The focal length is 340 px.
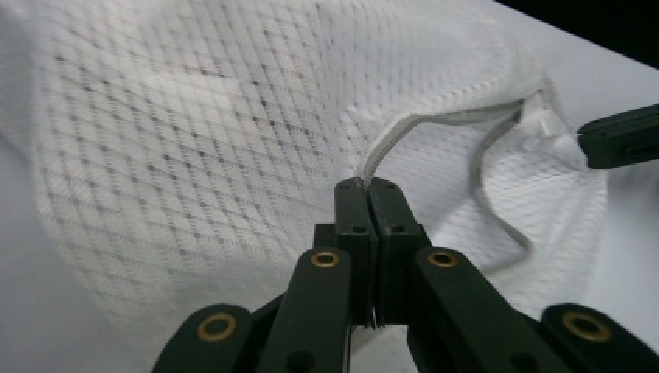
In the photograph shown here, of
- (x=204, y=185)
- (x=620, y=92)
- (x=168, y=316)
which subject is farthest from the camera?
(x=620, y=92)

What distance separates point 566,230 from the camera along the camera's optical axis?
0.592 feet

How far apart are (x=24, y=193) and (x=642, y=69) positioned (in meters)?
0.467

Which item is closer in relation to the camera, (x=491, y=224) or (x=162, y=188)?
(x=162, y=188)

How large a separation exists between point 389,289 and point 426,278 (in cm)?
1.7

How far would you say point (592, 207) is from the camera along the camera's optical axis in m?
0.188

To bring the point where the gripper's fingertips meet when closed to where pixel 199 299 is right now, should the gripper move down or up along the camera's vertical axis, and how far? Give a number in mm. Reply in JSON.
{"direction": "down", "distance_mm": 33}

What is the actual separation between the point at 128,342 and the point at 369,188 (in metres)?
0.093

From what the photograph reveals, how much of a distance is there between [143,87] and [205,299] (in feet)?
0.264

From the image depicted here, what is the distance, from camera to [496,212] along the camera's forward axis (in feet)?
0.596

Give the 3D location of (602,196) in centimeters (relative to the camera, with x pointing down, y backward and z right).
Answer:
(0.6, -19.2, 15.6)

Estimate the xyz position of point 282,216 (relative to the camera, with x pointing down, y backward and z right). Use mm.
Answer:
(14, -154, -22)

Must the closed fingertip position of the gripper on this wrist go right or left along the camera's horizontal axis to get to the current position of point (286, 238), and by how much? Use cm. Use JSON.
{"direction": "left", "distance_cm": 2.9}

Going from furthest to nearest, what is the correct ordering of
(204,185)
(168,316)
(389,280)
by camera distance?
(204,185) > (168,316) > (389,280)

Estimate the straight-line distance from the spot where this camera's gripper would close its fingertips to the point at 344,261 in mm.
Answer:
43

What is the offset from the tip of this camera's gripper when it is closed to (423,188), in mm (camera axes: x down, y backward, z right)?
(-6, -74, 42)

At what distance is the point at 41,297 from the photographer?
13.5 centimetres

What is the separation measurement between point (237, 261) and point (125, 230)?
0.138 ft

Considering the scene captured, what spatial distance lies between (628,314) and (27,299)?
0.263 metres

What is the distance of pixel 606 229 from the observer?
7.36 inches

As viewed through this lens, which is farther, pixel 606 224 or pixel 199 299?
pixel 606 224

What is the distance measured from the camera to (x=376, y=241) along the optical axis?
0.274 feet

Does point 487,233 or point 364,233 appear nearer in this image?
point 364,233

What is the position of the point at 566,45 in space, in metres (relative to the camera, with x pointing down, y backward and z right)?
(-0.136, -0.321, 0.227)

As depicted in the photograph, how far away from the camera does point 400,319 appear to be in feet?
0.263

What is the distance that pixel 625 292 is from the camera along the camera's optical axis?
16.4 cm

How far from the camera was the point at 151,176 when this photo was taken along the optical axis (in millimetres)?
122
